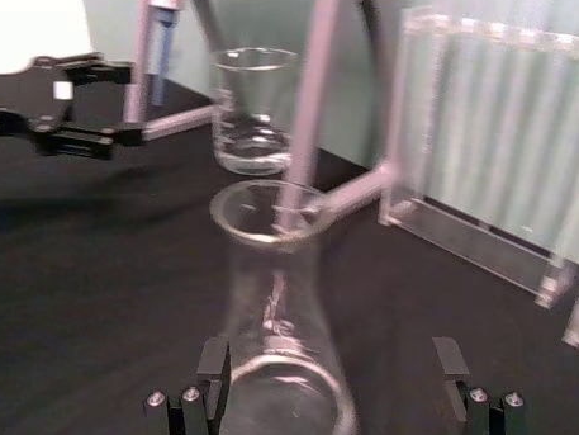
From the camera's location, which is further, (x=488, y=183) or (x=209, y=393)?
(x=488, y=183)

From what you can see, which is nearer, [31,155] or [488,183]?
[488,183]

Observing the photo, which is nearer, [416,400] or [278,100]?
[416,400]

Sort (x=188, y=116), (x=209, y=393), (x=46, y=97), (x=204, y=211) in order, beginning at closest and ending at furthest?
(x=209, y=393), (x=46, y=97), (x=204, y=211), (x=188, y=116)

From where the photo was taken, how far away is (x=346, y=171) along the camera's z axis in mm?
538

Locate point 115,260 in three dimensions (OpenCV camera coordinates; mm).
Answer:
(-137, 34, 401)

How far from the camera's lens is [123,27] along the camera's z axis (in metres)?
0.890

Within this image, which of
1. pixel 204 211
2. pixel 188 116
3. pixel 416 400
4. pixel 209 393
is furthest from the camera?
pixel 188 116

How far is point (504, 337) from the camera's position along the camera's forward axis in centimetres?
33.0

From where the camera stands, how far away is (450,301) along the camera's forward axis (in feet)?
1.187

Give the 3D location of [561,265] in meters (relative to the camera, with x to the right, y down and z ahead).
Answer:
(0.192, 0.034, 0.345)

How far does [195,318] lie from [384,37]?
26.8cm

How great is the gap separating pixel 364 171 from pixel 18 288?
34.0cm

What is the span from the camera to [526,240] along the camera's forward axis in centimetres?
42.6

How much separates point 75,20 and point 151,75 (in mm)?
544

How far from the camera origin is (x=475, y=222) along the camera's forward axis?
449mm

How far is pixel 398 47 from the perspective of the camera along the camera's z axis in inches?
16.66

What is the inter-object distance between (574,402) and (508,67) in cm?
24.0

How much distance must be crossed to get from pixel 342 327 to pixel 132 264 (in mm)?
173

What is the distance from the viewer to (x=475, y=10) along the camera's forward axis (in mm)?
335

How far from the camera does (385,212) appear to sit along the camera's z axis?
1.455ft

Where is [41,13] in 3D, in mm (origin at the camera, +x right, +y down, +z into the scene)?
(-479, -394, 956)

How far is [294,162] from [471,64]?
0.543 ft
